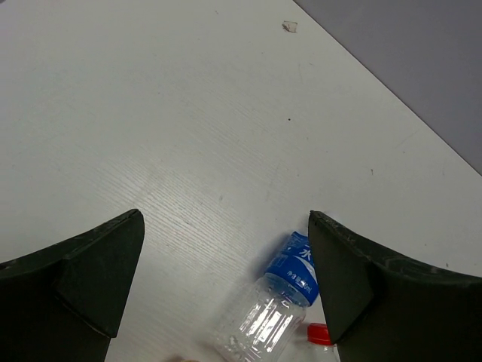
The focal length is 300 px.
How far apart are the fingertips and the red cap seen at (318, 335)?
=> 25.6 cm
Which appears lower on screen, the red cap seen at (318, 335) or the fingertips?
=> the red cap seen at (318, 335)
